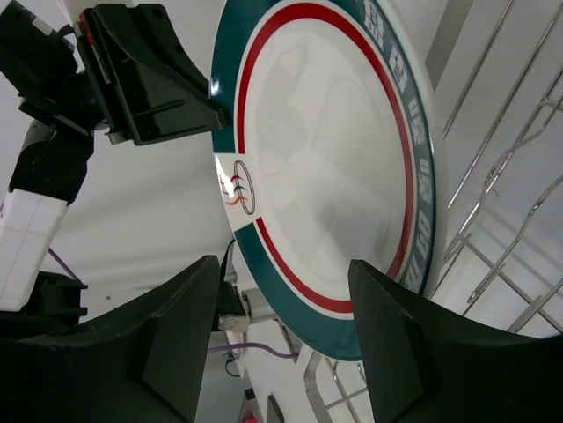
How far is the dish rack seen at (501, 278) beyond where the jaws currently end, along the gripper axis? Answer: The dish rack: 55 mm.
Is the white teal-and-red-rimmed plate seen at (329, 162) right of the gripper or left of it? Answer: That's right.
Is the dish rack located on the left relative to the gripper in this image? Answer: nope
Tell me how far into the scene the white teal-and-red-rimmed plate sits, measured from the camera. Answer: The depth is 172 mm.
